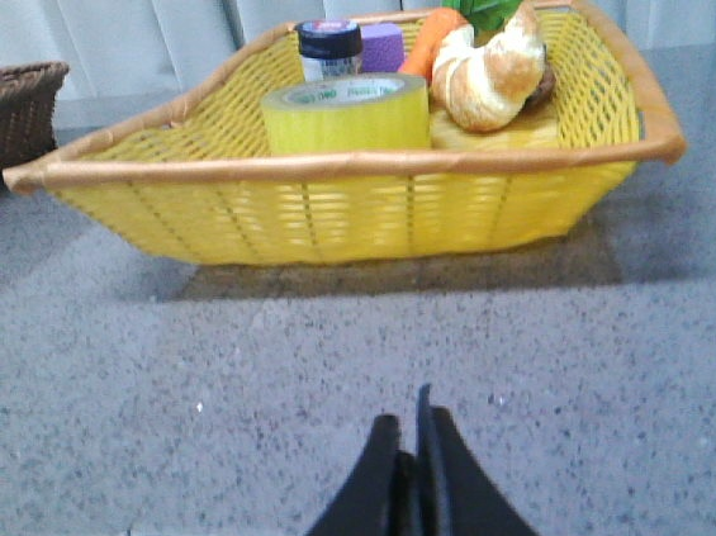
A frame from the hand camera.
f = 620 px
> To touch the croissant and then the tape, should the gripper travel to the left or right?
left
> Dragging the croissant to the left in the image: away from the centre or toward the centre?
toward the centre
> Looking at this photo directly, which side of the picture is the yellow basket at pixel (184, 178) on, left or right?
left
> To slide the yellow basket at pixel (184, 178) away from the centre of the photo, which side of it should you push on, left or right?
right
